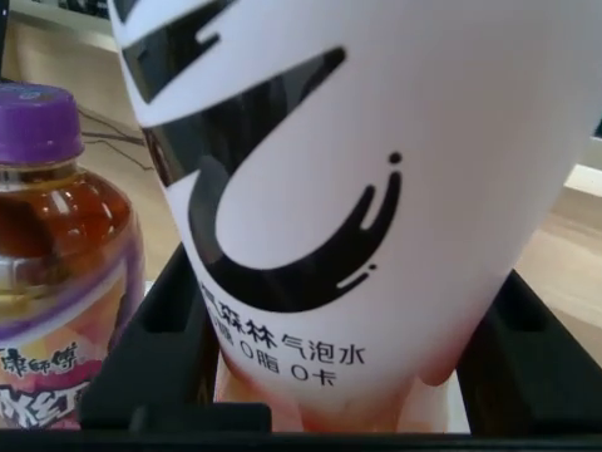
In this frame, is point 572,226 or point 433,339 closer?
point 433,339

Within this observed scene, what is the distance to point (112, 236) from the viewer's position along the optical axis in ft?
0.432

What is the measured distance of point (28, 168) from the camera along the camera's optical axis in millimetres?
118

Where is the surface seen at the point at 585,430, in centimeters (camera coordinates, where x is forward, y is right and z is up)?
(6.5, 4.5, -3.2)

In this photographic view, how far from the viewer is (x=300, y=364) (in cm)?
7.3

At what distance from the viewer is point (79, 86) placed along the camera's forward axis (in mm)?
729

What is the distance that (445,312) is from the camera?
0.222 ft

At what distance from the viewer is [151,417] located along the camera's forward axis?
2.44 inches

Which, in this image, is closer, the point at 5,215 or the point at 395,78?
the point at 395,78

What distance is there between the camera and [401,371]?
7.5 cm

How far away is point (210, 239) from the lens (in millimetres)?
63

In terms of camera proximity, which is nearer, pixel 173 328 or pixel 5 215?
pixel 173 328

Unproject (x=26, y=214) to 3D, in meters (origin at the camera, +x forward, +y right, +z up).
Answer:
(0.120, -0.081, 0.004)

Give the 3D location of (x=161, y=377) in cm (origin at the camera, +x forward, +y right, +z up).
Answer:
(7.0, -2.4, -2.6)

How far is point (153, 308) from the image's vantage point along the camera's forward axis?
0.085 meters

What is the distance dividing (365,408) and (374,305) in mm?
30

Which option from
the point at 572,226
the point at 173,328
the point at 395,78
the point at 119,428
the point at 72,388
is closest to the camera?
the point at 395,78

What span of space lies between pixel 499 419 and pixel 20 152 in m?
0.136

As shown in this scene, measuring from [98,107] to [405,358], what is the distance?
2.599ft

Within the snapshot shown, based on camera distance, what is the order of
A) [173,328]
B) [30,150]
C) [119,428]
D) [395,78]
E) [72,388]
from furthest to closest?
[72,388]
[30,150]
[173,328]
[119,428]
[395,78]

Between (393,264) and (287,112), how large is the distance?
0.026 metres

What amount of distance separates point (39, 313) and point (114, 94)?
0.658 m

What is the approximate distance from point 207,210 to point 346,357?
35 mm
